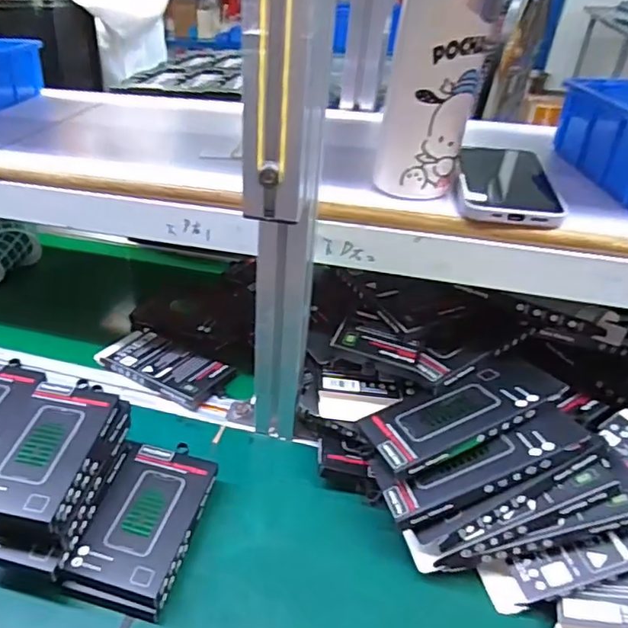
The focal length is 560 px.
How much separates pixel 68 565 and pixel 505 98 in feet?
4.488

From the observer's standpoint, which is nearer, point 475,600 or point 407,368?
point 475,600

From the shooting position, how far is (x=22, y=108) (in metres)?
0.684

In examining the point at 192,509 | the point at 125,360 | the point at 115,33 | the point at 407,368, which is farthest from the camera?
the point at 115,33

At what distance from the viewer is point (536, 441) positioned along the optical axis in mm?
446

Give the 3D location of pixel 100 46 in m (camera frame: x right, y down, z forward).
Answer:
(-0.405, -0.504, 1.042)

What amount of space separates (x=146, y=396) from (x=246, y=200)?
318 millimetres

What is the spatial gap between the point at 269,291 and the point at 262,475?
0.183 metres

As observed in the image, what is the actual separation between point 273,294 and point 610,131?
0.309 meters

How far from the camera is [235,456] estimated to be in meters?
0.535

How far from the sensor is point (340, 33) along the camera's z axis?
673 millimetres

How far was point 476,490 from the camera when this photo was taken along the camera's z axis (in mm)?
433

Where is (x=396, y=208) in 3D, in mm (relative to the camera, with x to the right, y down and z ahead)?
(64, -84, 467)

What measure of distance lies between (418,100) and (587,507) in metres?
0.321

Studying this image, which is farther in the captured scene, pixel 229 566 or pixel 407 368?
pixel 407 368

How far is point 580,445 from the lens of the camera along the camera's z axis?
0.432m

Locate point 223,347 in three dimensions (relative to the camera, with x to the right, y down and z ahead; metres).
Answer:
(-0.108, 0.040, 0.650)

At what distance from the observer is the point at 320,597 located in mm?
437

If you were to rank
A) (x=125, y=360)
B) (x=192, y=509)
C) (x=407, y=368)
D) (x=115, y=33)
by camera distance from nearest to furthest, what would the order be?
(x=192, y=509), (x=407, y=368), (x=125, y=360), (x=115, y=33)

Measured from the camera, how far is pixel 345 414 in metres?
0.510

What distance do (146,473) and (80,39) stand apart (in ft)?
2.793

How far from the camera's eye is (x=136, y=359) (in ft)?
2.024
